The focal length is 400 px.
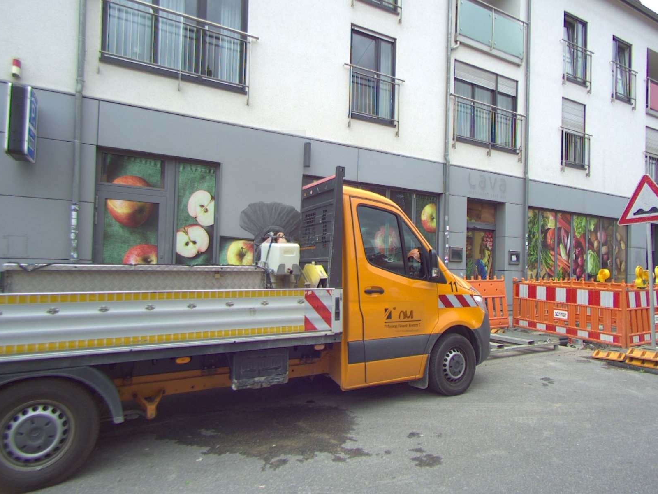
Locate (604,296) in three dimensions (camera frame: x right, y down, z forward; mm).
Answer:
(4710, 810, 6937)

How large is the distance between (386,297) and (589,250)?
13.3 m

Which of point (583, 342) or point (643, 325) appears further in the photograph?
point (583, 342)

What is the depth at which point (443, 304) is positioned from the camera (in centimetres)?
460

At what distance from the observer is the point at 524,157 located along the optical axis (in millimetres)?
12477

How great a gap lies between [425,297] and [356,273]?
3.06ft

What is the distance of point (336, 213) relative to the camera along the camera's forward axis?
4.09 metres

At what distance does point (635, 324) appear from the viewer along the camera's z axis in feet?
22.3

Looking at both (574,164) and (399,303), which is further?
(574,164)

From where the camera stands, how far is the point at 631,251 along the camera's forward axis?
15376 millimetres

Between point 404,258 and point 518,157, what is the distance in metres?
9.88

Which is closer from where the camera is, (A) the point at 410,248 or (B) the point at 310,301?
(B) the point at 310,301

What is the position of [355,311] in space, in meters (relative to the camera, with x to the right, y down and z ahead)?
(0.26, 0.61, 3.96)

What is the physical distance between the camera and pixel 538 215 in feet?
42.7

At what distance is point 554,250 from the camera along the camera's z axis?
1339 centimetres

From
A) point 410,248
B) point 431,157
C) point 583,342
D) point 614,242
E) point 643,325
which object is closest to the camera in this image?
point 410,248

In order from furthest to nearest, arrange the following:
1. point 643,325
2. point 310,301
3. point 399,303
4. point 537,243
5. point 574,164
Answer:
point 574,164 → point 537,243 → point 643,325 → point 399,303 → point 310,301

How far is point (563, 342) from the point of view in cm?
865

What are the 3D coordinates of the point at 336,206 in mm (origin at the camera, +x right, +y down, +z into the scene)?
(71, -375, 3905)

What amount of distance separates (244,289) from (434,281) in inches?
88.9

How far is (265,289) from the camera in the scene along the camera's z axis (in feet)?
11.4

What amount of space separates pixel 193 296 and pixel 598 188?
616 inches

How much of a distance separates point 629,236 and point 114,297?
17934 millimetres
